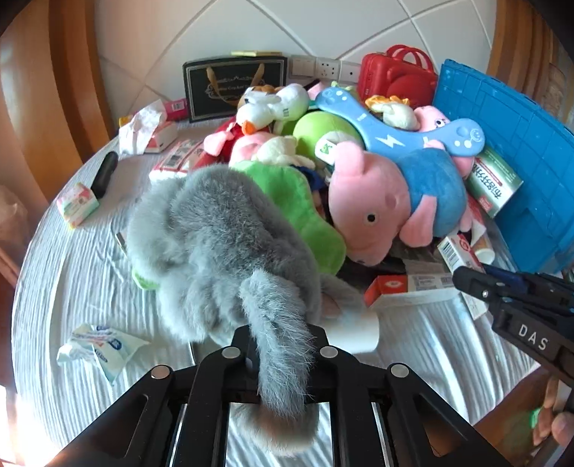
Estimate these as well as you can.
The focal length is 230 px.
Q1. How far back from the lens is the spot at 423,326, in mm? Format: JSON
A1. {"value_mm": 228}

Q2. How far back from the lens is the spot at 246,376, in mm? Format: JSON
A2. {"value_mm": 71}

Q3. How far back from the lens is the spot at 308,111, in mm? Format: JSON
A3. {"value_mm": 333}

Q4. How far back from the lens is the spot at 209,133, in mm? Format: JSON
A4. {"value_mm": 511}

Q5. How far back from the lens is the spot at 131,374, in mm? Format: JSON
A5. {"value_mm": 167}

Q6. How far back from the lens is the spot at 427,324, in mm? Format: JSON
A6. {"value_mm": 229}

